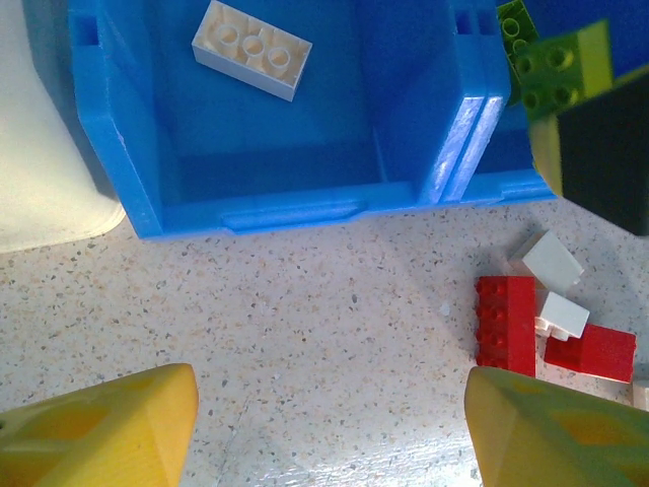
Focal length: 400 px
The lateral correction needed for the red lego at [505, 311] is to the right.
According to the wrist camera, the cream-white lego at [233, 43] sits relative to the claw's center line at 2.9 inches up.
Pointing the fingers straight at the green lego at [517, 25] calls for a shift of 5.0 inches right and 3.3 inches up.
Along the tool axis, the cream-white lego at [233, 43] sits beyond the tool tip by 7.5 inches.
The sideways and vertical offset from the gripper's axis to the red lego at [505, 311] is 4.2 inches right and 3.0 inches down.
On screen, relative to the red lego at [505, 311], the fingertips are lower.
